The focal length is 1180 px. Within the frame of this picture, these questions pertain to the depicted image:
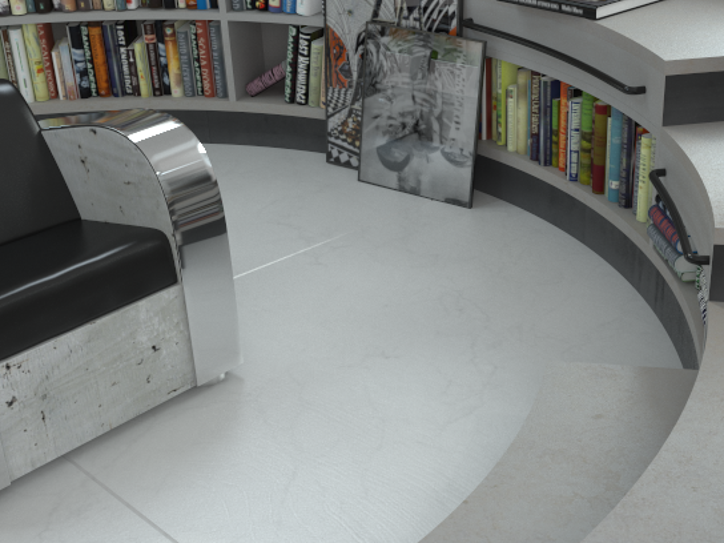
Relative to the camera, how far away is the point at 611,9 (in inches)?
133

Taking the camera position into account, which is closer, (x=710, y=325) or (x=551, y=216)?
(x=710, y=325)

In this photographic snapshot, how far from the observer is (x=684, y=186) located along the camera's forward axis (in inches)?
113

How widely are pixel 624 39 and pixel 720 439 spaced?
1482mm

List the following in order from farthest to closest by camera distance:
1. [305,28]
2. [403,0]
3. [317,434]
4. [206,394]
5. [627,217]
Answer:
[305,28] → [403,0] → [627,217] → [206,394] → [317,434]

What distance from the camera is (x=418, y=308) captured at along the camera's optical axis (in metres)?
3.32

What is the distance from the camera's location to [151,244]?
2.74 meters

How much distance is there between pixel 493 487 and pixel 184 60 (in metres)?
2.80

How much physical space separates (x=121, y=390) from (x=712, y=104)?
5.40 ft

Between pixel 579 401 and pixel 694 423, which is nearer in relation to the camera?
pixel 694 423

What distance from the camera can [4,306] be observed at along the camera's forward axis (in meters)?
2.50

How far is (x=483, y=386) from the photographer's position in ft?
9.55

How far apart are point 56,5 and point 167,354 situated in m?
2.18

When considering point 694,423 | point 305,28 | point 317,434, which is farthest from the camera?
point 305,28

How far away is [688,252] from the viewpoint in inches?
101

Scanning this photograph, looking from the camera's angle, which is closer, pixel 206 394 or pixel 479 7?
pixel 206 394

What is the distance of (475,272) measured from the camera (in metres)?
3.51

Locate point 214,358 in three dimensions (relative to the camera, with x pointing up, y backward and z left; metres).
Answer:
(-0.22, -2.94, 0.36)

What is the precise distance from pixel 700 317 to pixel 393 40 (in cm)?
165

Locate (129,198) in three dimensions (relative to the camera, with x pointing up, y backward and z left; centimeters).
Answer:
(17, -283, 55)

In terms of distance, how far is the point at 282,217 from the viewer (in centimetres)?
396

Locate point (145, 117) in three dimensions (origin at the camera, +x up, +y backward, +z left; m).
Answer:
(0.36, -2.84, 0.51)

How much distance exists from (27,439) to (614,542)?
1.37 meters
